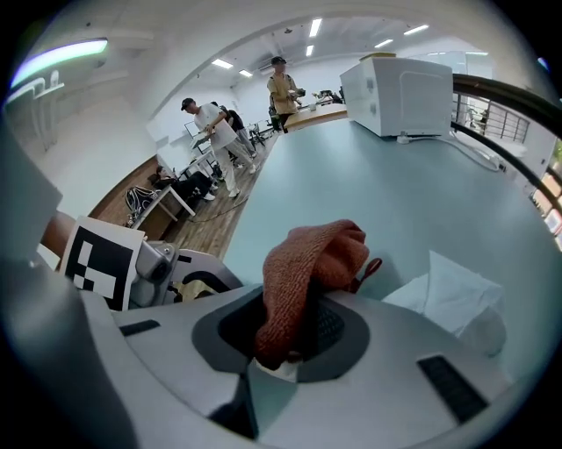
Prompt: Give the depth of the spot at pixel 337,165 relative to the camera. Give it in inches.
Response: About 12.9 inches.

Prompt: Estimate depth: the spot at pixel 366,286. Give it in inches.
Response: 5.3 inches from the camera.

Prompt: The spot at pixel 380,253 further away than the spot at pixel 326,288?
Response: yep

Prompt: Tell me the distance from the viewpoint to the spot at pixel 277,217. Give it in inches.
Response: Looks like 10.6 inches.

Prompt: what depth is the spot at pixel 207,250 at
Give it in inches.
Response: The camera is 60.9 inches from the spot at pixel 207,250.

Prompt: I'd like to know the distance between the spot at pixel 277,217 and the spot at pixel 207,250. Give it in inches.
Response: My estimate is 64.4 inches.

